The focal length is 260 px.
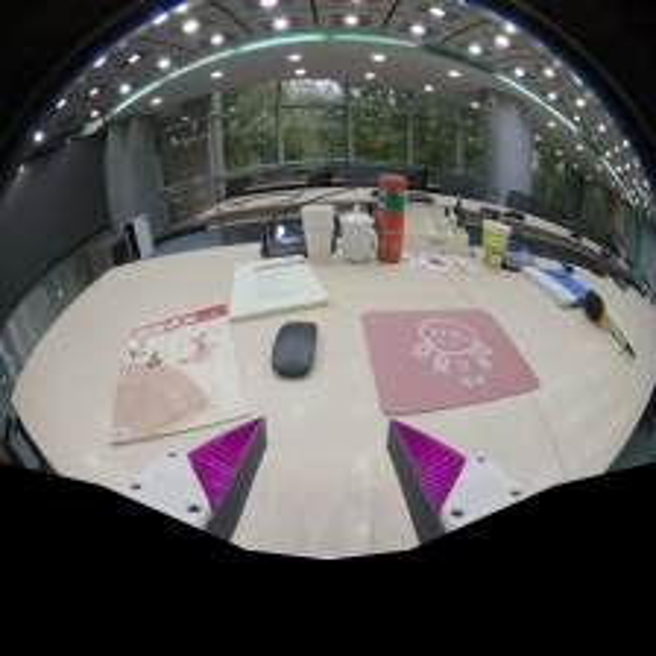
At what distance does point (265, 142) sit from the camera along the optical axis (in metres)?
3.98

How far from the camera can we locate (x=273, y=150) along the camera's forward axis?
4.12m

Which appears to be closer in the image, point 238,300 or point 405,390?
point 405,390

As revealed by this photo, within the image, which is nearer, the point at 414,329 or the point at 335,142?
the point at 414,329

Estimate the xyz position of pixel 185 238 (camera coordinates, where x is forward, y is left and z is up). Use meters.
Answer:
(3.999, 2.629, 1.632)

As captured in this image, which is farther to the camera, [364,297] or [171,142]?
[171,142]

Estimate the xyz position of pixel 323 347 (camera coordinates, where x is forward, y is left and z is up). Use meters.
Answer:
(0.374, 0.007, -0.029)

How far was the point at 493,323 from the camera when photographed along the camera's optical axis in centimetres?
40.3

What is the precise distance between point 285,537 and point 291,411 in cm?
14.8

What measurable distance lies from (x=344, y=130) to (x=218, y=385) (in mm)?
5480

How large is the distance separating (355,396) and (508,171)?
4563mm

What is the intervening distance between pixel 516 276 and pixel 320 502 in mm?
747

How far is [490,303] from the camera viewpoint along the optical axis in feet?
1.53

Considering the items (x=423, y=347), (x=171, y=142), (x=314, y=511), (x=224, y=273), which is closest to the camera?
(x=314, y=511)

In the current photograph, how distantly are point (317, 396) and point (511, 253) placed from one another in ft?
2.46

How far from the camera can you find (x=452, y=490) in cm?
7.5

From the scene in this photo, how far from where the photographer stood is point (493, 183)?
3.11 meters

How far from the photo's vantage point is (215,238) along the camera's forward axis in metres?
3.72

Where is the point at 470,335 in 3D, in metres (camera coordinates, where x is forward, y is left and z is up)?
(0.380, -0.235, -0.014)

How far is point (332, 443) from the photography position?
0.812 ft

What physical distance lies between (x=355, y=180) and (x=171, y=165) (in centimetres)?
428.2

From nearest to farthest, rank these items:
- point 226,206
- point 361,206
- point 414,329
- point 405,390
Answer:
point 405,390 → point 414,329 → point 361,206 → point 226,206

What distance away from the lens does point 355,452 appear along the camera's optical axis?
237 millimetres
